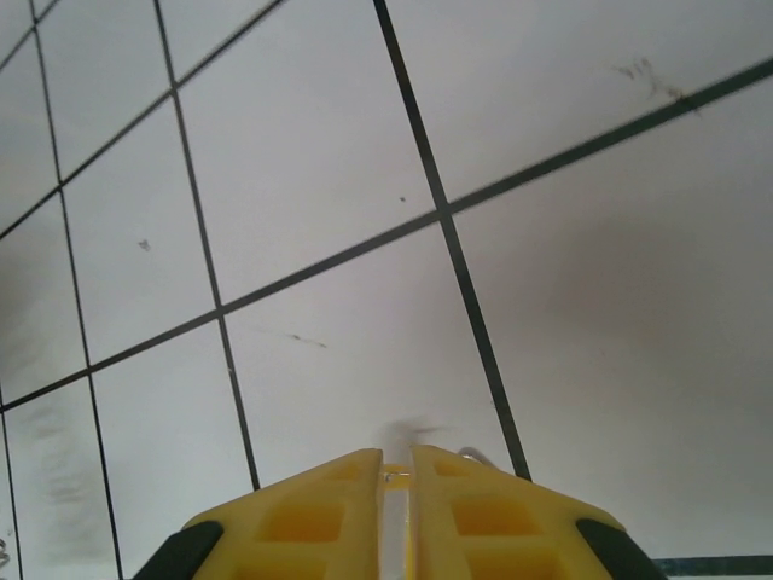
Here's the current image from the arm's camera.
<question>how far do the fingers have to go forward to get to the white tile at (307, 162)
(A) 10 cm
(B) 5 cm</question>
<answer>A</answer>
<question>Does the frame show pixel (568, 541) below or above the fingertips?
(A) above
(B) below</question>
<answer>B</answer>
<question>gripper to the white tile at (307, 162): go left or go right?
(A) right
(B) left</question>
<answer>B</answer>
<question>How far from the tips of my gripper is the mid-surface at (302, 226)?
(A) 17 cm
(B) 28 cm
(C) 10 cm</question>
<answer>C</answer>
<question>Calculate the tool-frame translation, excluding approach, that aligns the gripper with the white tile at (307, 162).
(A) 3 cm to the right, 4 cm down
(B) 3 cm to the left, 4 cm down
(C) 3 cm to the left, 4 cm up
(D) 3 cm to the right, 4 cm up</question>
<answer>C</answer>
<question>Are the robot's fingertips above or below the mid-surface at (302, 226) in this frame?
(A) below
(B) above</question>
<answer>A</answer>
